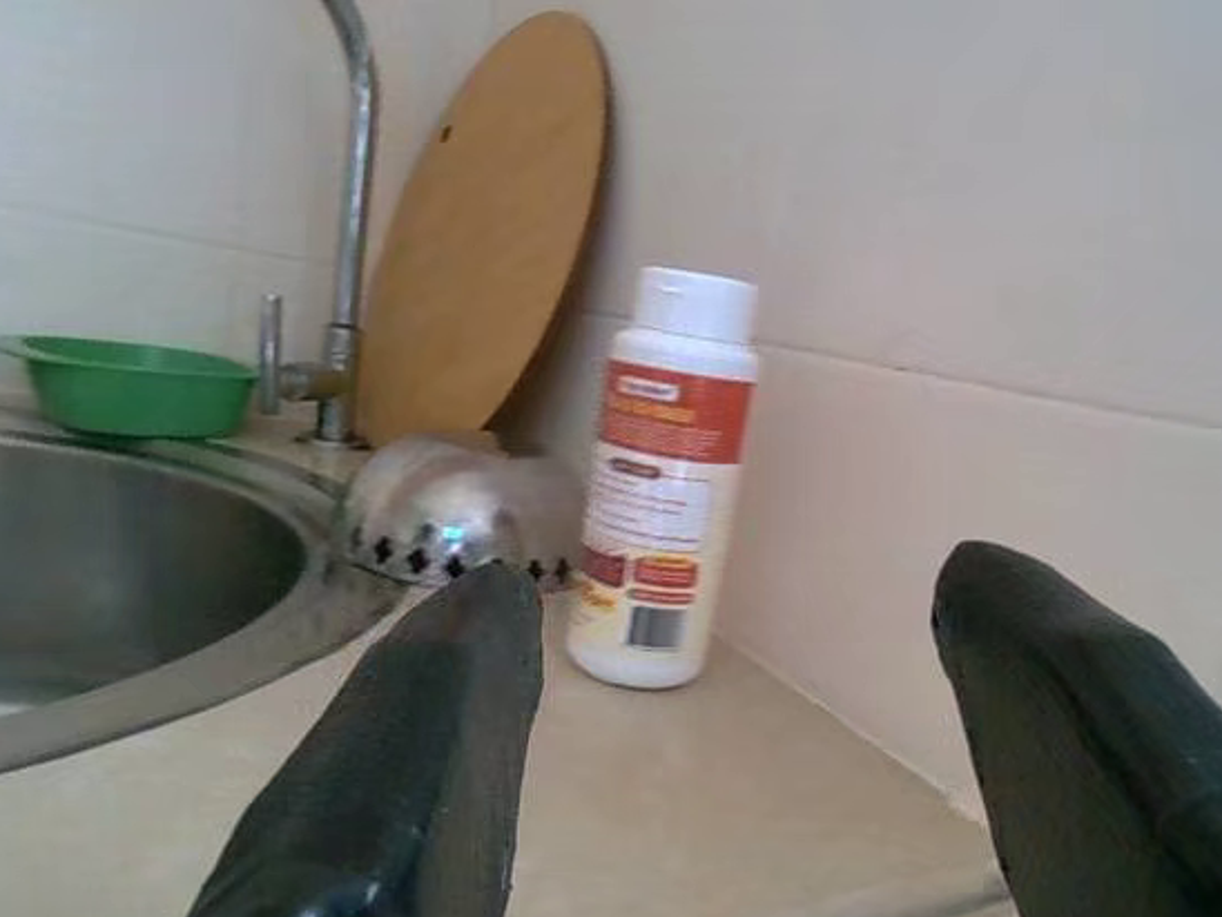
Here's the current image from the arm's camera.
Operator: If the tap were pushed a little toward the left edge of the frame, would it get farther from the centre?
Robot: Yes
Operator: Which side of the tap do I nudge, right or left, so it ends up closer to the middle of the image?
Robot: Left
